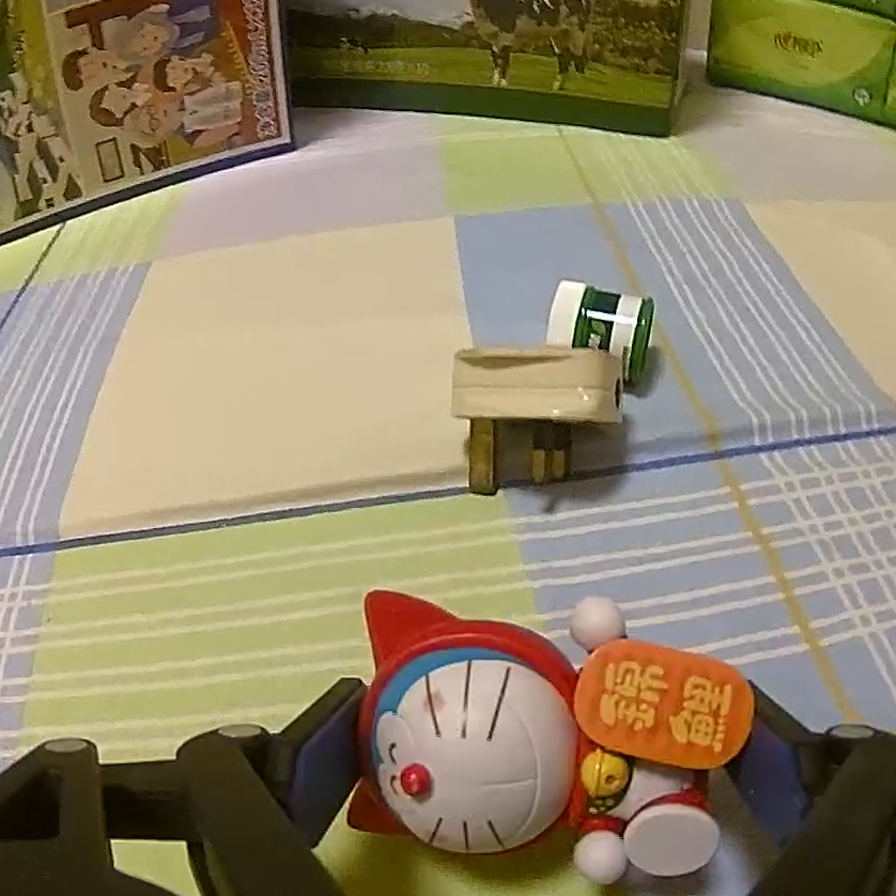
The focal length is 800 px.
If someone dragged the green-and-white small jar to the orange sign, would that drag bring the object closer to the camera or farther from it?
closer

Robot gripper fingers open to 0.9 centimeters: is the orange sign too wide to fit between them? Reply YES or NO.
YES

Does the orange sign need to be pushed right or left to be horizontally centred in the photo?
left

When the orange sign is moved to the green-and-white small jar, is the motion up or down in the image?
up

